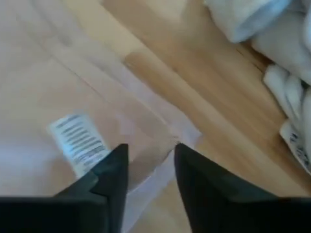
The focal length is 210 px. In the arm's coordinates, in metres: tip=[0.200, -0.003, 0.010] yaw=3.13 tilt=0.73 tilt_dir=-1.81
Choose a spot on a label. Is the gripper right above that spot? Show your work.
Label: pixel (78, 144)
Going straight down, the gripper lands at: (141, 160)
Error right in the picture ≈ -0.040 m
Error up in the picture ≈ 0.009 m
Picture right, in the arm's axes = (cos(yaw), sin(yaw)) = (cos(3.13), sin(3.13)) = (-1.000, 0.012)
Picture up, in the arm's axes = (-sin(yaw), cos(yaw)) = (-0.012, -1.000)
Move = error right × picture right + error up × picture up = -0.040 × (-1.000, 0.012) + 0.009 × (-0.012, -1.000) = (0.040, -0.009) m
Target = tip + move = (0.200, -0.003) + (0.040, -0.009) = (0.240, -0.012) m
Length of the move = √(0.040² + (-0.009)²) = 0.041 m
Lined up (within 0.02 m)? 0.041 ≥ 0.02, so no
